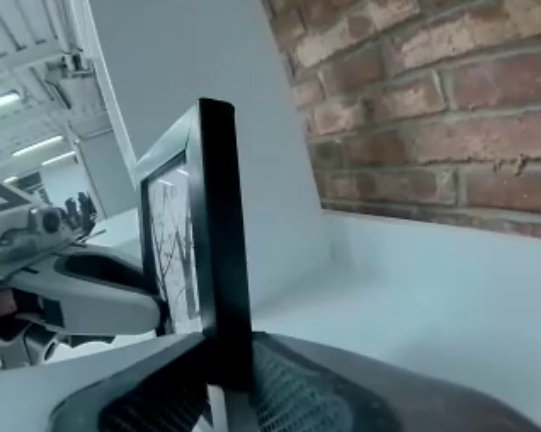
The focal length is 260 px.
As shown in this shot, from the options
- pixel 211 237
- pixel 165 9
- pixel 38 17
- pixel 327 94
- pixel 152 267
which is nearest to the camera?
pixel 211 237

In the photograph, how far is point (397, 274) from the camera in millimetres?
334

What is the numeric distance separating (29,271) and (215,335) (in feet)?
0.45

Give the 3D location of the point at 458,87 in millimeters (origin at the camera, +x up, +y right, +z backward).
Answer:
(147, 227, -255)

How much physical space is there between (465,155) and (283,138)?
237 millimetres

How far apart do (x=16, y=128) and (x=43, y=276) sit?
204.45 inches

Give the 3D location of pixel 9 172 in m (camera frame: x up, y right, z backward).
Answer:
(0.727, -4.394, -2.990)

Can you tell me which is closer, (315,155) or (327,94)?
(327,94)

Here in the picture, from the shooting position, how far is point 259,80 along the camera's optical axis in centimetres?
31.8

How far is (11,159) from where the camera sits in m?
2.97

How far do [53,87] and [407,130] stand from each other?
4.56m

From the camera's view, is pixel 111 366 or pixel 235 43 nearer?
pixel 111 366

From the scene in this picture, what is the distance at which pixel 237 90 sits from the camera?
0.30m

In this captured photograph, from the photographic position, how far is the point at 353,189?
18.12 inches

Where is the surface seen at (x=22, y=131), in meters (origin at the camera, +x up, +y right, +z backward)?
(1.437, -4.140, -3.013)

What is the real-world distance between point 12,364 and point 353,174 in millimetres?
502

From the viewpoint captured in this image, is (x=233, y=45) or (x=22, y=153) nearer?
(x=233, y=45)

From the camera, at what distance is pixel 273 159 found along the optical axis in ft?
1.12

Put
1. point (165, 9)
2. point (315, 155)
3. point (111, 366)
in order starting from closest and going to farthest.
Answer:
point (111, 366) < point (165, 9) < point (315, 155)

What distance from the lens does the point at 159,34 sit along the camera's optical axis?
0.24 m

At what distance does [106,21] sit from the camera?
0.668 ft

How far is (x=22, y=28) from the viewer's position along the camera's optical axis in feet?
5.27

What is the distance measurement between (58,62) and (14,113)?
137.9 cm
